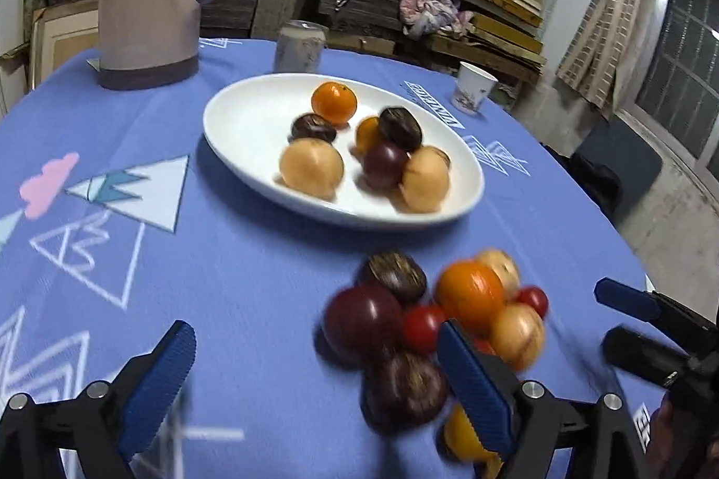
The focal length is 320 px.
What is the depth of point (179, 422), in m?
0.117
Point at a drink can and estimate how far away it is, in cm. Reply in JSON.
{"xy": [300, 47], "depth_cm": 36.8}
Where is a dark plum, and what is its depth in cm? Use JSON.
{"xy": [360, 328], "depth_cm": 14.0}
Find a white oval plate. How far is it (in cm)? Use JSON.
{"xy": [232, 125], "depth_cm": 27.2}
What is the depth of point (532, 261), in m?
0.249
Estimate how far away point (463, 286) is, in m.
0.161
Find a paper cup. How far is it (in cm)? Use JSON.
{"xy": [475, 88], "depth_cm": 46.9}
